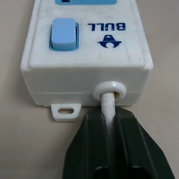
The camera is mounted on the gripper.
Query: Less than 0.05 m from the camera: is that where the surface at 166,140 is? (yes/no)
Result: no
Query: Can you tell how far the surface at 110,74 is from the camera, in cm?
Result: ~9.0 cm
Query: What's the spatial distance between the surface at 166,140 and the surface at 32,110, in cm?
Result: ~7.8 cm
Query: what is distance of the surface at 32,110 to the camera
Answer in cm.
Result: ~11.1 cm
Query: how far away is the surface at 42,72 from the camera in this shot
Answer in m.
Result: ~0.088 m
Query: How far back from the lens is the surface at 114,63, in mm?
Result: ~87 mm
